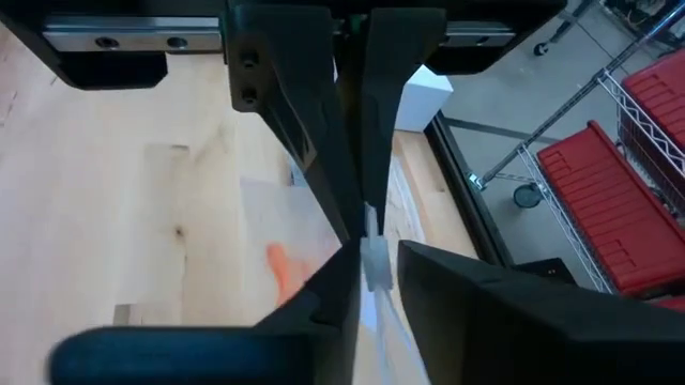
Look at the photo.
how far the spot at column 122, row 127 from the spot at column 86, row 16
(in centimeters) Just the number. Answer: 26.1
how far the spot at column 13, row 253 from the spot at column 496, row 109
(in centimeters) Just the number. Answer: 246.6
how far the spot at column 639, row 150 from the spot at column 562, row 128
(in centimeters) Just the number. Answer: 106.2
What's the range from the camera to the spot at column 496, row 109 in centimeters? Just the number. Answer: 228.4
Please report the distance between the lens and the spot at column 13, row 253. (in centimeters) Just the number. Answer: 23.7
